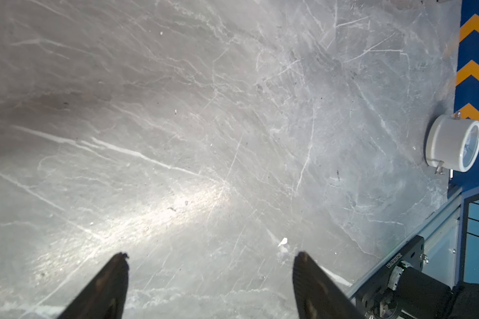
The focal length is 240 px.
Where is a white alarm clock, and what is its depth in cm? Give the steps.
Position in the image: (454, 143)
Edge pixels: (446, 169), (458, 117)
Span in the image = √((458 - 446)² + (169 - 117)²) = 53 px
Physical span ≈ 8.2 cm
Distance from the camera = focal length × physical span / span in the image = 240 × 8.2 / 53 = 37.1 cm
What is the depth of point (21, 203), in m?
0.139
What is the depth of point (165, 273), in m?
0.191
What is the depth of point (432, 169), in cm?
44.8
